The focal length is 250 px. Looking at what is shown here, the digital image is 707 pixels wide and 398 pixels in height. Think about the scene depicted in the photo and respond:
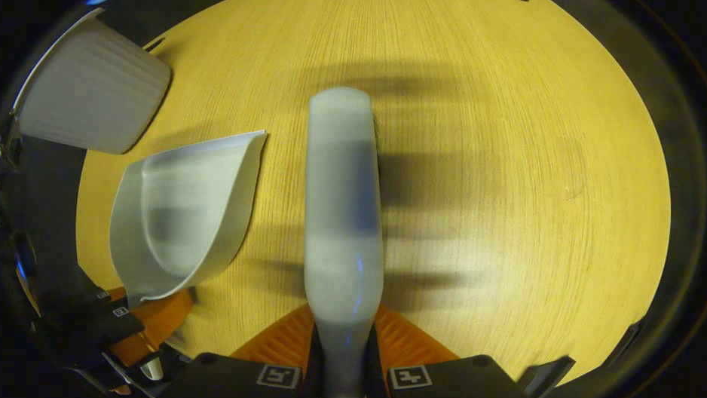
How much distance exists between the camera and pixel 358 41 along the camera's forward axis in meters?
0.190

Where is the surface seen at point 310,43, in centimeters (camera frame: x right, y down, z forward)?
(-4.3, -18.7, 20.1)

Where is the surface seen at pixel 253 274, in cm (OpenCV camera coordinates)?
(-8.1, 7.0, 17.6)

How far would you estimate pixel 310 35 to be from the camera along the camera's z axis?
0.669ft

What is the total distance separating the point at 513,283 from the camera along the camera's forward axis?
0.138 meters

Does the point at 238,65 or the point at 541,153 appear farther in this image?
the point at 238,65

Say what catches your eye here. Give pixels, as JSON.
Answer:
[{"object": "small broom", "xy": [344, 213]}]

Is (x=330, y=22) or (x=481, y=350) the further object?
(x=330, y=22)

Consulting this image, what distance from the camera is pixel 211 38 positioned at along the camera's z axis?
0.251 m

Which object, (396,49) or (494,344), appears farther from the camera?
(396,49)

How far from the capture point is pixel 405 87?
0.569 ft

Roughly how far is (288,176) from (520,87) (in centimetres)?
22.4

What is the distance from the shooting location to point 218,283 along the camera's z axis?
0.182 m

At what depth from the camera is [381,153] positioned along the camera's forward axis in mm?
169

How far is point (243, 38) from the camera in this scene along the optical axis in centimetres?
22.9

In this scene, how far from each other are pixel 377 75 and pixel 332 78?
0.040 metres

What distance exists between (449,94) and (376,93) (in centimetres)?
6.0

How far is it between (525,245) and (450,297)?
71mm
